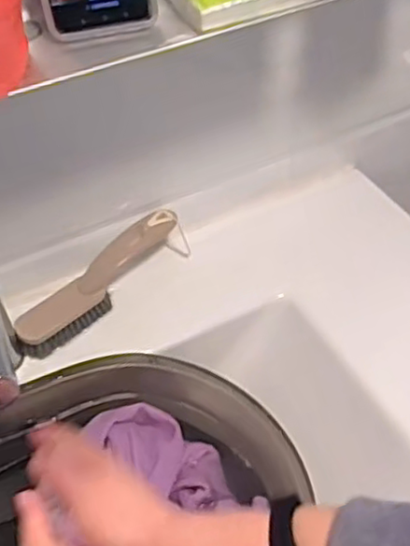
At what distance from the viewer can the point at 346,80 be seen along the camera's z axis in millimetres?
783

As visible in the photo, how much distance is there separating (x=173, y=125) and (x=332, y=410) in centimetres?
35.1

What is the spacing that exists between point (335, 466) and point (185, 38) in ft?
1.363

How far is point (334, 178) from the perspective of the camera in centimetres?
87.2

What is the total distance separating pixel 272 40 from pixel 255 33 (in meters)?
0.022

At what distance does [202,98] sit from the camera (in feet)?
2.378

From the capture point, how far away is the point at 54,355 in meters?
0.679

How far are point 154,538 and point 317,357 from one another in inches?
12.28

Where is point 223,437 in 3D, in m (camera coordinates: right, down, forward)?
(0.019, 0.169, 0.673)

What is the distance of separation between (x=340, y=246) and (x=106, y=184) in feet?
1.007

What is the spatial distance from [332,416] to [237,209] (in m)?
0.290

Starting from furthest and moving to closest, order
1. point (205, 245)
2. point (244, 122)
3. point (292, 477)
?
1. point (205, 245)
2. point (244, 122)
3. point (292, 477)

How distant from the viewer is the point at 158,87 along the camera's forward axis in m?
0.709

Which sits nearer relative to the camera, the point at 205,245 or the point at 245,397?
the point at 245,397

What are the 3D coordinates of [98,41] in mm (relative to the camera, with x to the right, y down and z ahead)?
(-80, -173, 502)

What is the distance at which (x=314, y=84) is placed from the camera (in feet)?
2.500

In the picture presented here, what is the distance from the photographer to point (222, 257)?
0.854m

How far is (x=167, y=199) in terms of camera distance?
770 millimetres

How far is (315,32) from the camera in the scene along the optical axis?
0.707 metres

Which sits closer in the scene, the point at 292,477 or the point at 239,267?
the point at 292,477

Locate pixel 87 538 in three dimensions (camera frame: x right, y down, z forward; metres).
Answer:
(-0.077, 0.173, 0.428)

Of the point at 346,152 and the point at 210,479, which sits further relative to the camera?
the point at 346,152

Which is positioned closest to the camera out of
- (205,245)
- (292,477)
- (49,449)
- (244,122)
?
(49,449)
